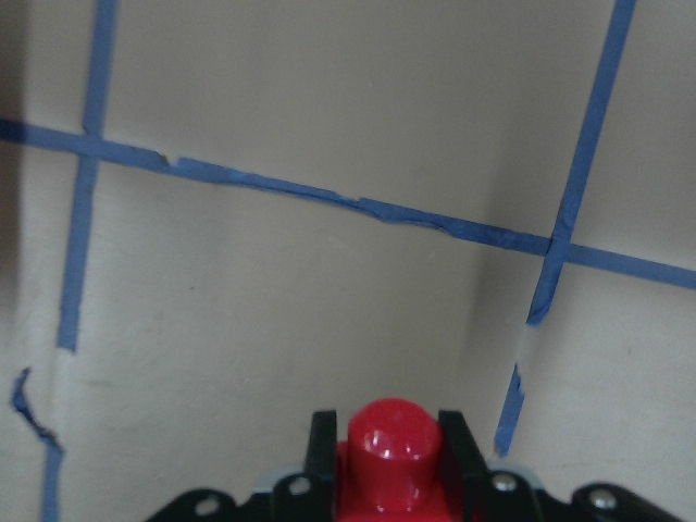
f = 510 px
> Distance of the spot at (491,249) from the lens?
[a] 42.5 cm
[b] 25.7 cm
b
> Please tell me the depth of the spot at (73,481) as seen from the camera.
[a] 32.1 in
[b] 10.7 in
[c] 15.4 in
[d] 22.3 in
b
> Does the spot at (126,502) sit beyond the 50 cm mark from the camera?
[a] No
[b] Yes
a
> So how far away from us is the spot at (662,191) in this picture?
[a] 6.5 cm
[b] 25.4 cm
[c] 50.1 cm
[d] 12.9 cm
b
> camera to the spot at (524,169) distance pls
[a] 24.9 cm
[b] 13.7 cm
a
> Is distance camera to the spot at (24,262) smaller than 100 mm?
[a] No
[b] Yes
a
